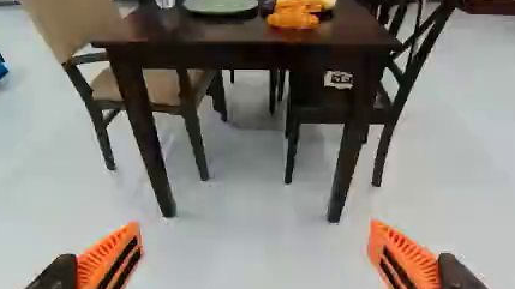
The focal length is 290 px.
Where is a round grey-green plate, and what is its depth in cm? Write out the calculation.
Location: (210, 4)
Edges: (184, 5), (257, 5)
Span in the image = 257 - 184 = 73 px
Actual span ~ 23.7 cm
Distance = focal length * actual span / span in the image = 290 * 23.7 / 73 = 94.2 cm
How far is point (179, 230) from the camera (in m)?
1.11
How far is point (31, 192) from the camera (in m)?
1.29
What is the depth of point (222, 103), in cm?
168.1
